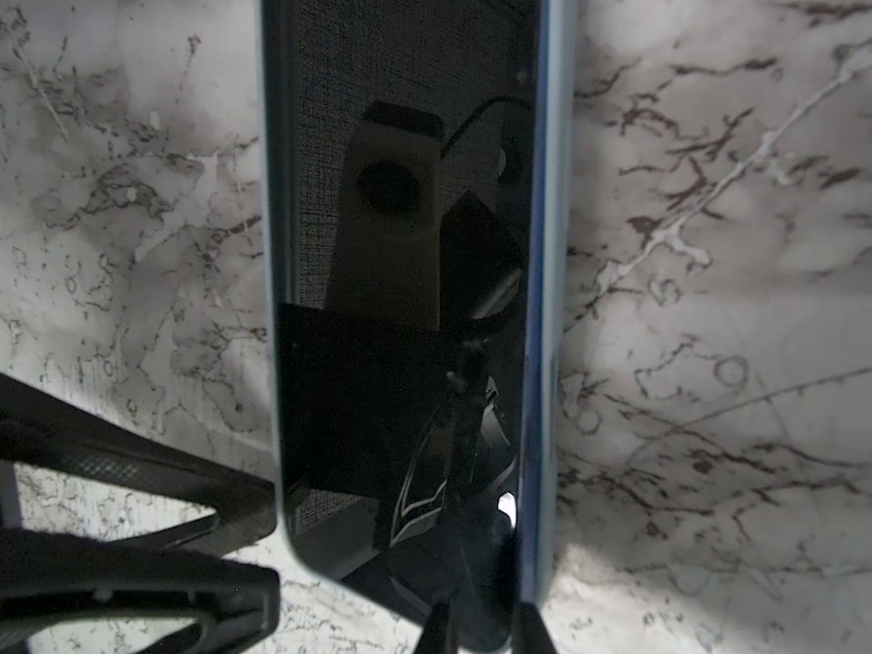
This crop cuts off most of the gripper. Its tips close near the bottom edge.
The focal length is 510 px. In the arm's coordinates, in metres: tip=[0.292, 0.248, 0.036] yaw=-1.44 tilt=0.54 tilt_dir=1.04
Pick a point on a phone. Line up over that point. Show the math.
Phone: at (418, 23)
Spot straight below the gripper: (520, 575)
Error right in the picture ≈ -0.023 m
Error up in the picture ≈ 0.109 m
Picture right, in the arm's axes = (cos(yaw), sin(yaw)) = (cos(-1.44), sin(-1.44)) = (0.130, -0.991)
Picture up, in the arm's axes = (-sin(yaw), cos(yaw)) = (0.991, 0.130)
Move = error right · picture right + error up · picture up = -0.023 · (0.130, -0.991) + 0.109 · (0.991, 0.130) = (0.105, 0.037) m
Goal = tip + move = (0.292, 0.248) + (0.105, 0.037) = (0.397, 0.285) m
Distance to move = √(0.105² + 0.037²) = 0.111 m
Lined up already (within 0.02 m)? 0.111 ≥ 0.02, so no
